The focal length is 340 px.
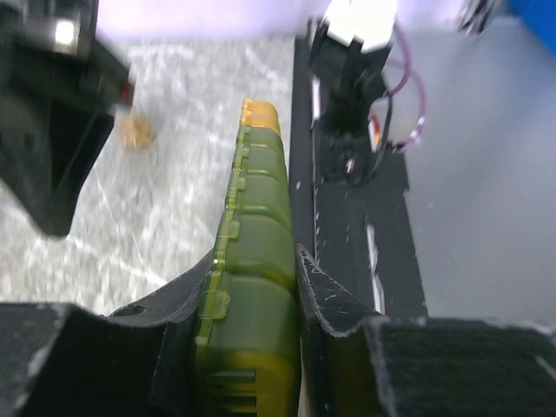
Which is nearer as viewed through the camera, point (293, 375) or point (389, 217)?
point (293, 375)

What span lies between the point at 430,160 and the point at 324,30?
22.3 cm

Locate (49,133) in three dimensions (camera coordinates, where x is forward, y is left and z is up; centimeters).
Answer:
(15.1, 10.2, 3.5)

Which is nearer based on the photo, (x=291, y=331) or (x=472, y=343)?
(x=472, y=343)

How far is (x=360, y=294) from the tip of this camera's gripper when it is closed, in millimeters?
253

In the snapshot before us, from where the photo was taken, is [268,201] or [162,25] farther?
[162,25]

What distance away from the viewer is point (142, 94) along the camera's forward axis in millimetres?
563

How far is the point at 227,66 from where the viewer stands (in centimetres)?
59.3

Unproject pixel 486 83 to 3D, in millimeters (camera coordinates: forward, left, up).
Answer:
(542, -339, 205)

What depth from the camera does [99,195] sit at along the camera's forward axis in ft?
1.500

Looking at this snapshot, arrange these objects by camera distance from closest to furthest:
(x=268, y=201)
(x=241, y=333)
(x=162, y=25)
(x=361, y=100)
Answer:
(x=241, y=333), (x=268, y=201), (x=361, y=100), (x=162, y=25)

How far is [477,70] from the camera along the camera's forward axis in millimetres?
560

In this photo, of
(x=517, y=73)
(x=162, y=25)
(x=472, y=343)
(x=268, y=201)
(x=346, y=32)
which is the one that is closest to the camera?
(x=472, y=343)

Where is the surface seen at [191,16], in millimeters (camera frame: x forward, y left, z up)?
(653, 165, 377)

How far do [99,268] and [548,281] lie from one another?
51.0cm

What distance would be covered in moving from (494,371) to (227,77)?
606 millimetres

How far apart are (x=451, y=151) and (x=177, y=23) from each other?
1.842 feet

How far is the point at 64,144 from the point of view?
6.86 inches

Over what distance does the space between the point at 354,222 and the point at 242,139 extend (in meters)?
0.277

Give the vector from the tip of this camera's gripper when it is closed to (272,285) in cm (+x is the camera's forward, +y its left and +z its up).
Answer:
(-5.4, -0.5, -0.3)

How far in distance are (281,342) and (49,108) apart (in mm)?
141

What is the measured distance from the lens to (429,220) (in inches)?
16.30

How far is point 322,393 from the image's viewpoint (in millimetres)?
63

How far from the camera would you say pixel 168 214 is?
43.7 cm

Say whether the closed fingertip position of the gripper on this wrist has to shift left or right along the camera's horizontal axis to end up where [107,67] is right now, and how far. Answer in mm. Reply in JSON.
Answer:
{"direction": "left", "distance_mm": 75}

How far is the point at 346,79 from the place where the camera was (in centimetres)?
38.0

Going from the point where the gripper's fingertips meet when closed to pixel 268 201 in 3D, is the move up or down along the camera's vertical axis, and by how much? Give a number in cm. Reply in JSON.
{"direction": "up", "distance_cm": 2.1}
